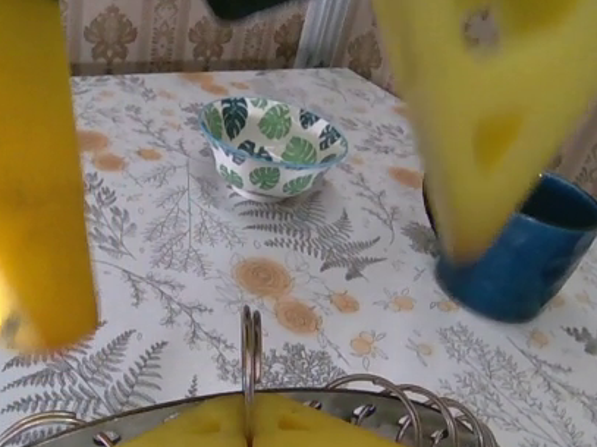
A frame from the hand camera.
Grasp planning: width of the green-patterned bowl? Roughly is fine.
approximately 11 cm
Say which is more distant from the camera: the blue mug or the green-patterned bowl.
the green-patterned bowl
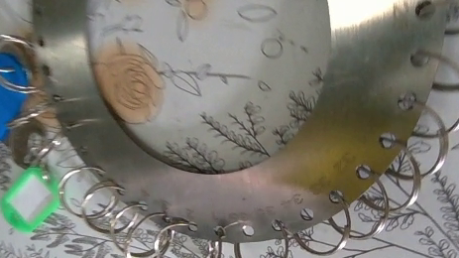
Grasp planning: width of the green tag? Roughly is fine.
approximately 2 cm
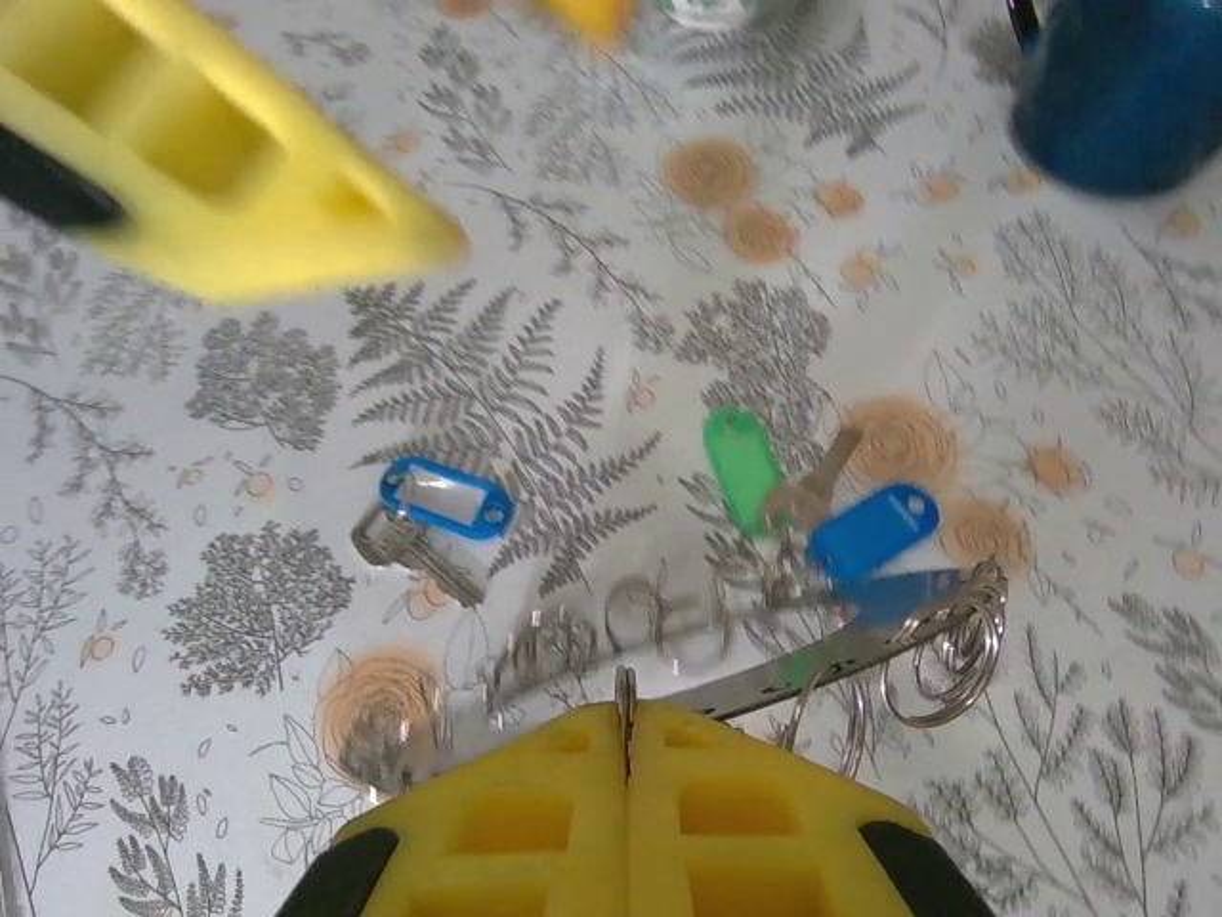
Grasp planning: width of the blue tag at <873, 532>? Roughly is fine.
approximately 2 cm
